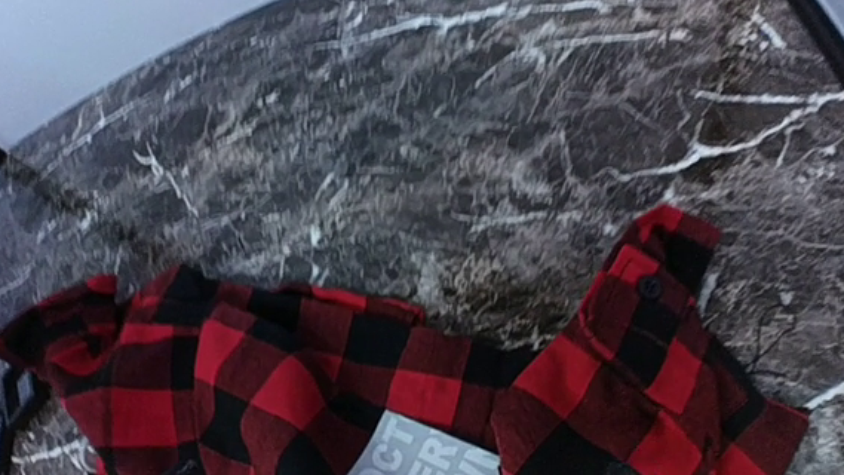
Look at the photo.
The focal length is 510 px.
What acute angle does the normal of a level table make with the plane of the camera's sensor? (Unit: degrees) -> 58°
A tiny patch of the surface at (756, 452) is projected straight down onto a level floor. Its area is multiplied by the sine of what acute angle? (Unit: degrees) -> 79°
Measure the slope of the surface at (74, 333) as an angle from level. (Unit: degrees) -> 60°
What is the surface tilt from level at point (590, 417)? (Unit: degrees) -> 32°
